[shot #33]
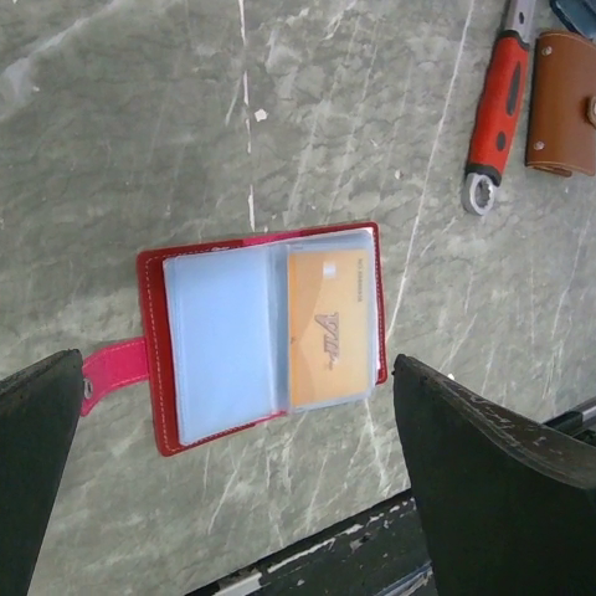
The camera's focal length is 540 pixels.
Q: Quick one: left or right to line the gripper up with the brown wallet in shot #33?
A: Right.
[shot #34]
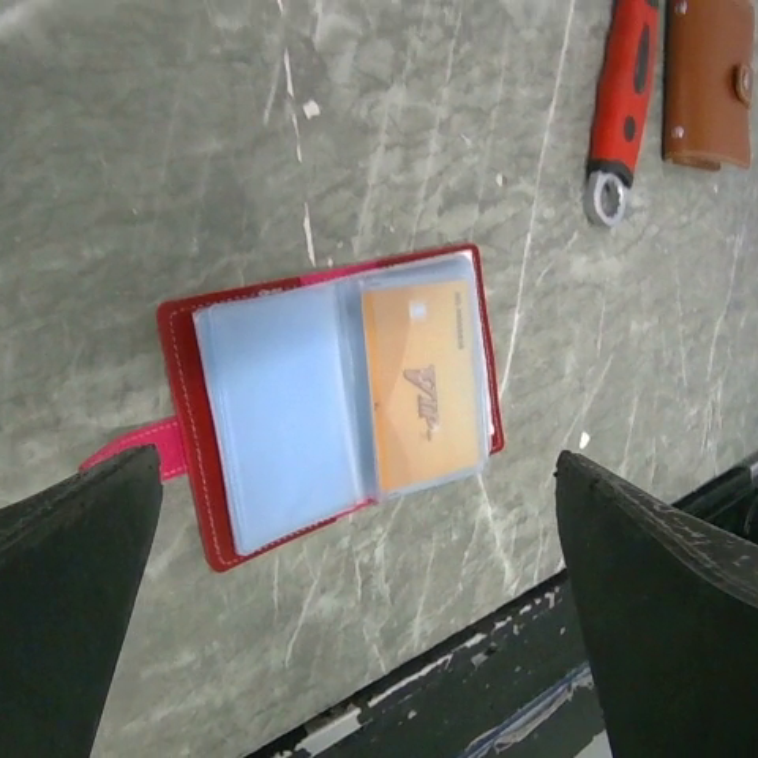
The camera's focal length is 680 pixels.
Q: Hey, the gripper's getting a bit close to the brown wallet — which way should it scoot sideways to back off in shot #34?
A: Left.
